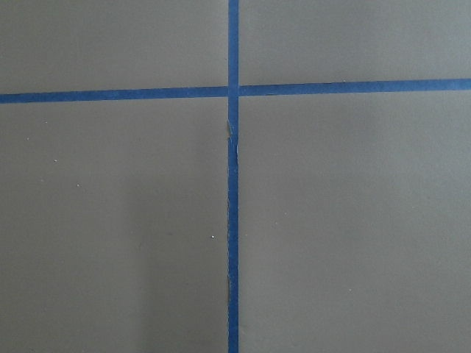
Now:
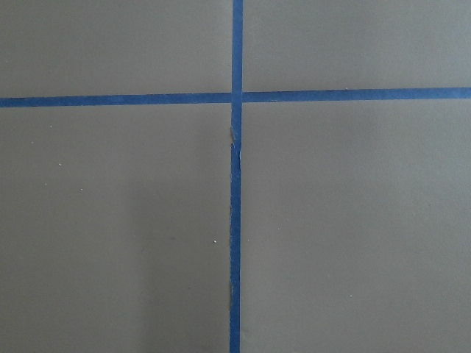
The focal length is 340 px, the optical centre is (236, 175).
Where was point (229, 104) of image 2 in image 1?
[226, 98]
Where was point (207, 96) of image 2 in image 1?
[203, 90]
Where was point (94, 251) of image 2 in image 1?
[91, 248]
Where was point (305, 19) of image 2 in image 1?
[301, 11]
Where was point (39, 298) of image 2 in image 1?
[36, 295]
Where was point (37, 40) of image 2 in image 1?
[32, 35]
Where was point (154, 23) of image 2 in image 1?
[149, 16]
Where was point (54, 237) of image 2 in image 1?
[50, 233]
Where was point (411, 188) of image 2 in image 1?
[410, 181]
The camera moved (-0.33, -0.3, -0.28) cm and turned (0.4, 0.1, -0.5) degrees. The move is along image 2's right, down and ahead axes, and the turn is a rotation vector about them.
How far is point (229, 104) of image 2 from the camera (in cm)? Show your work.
Match in image 1: (226, 98)
Lens distortion: small
Without the rotation = (226, 98) rotated by (-0.4, -0.1, 0.5) degrees = (226, 100)
Disparity in y = 100 − 104 = -4 px, too small to triangulate
Estimated depth ≈ 33.4 cm
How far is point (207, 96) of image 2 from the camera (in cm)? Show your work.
Match in image 1: (203, 90)
Lens distortion: small
Without the rotation = (203, 90) rotated by (-0.4, -0.1, 0.5) degrees = (203, 92)
Disparity in x = 203 − 207 = -4 px, too small to triangulate
Estimated depth ≈ 33.6 cm
